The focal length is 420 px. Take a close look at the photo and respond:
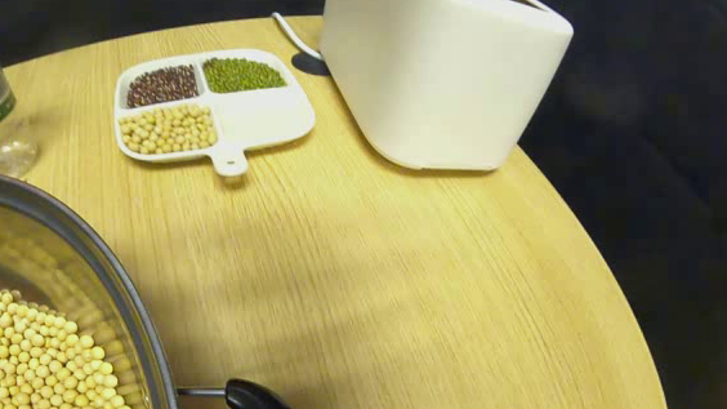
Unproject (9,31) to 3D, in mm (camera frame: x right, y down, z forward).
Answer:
(-428, -309, 390)

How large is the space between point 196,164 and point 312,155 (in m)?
0.090

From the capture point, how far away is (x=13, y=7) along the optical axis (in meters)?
0.374

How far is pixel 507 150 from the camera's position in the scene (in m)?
0.340

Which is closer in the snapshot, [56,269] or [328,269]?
[56,269]

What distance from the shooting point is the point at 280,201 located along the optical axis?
11.46 inches

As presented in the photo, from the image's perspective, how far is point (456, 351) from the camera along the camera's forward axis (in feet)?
0.792

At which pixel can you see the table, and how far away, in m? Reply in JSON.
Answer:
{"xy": [420, 301], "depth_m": 0.260}

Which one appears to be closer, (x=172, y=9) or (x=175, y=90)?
(x=175, y=90)

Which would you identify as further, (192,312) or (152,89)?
(152,89)

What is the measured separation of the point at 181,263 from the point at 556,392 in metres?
0.265

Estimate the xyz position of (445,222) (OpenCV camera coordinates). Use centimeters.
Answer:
(6.1, 1.2, 31.4)

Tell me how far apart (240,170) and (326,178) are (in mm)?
66

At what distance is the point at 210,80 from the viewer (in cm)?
37.0

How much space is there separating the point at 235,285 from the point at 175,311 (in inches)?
1.55

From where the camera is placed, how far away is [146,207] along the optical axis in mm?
263

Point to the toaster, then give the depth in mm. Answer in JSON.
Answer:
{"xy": [440, 56], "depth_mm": 261}

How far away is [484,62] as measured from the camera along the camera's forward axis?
0.871 ft

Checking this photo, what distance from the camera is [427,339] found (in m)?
0.242
